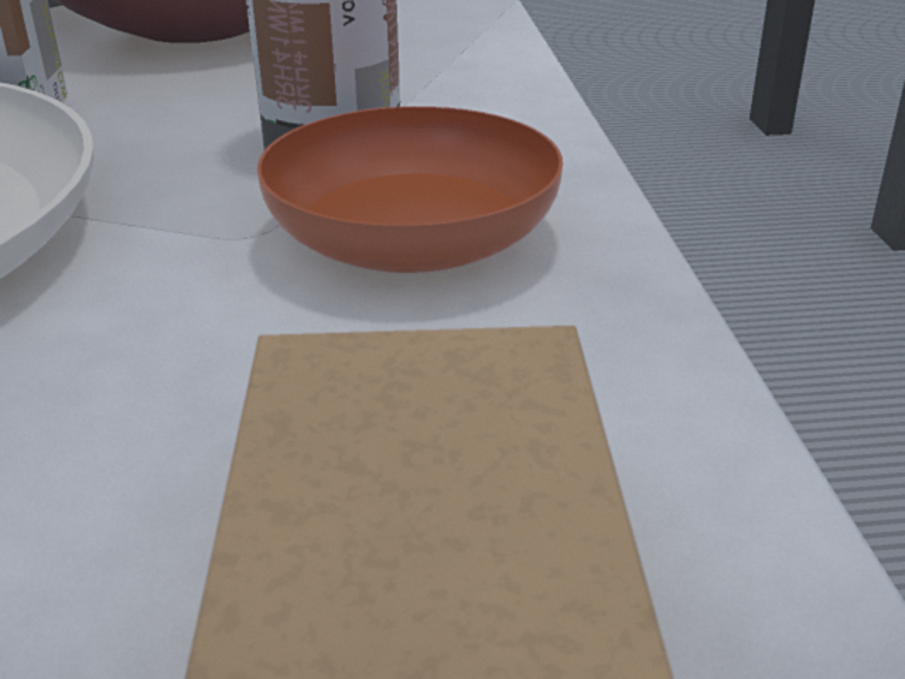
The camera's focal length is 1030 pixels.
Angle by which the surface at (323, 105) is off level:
90 deg
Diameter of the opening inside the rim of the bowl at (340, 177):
8.3 cm
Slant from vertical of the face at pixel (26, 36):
0 deg
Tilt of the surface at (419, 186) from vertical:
90 deg
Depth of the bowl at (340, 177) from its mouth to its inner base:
1.8 cm
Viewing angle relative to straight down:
58 deg
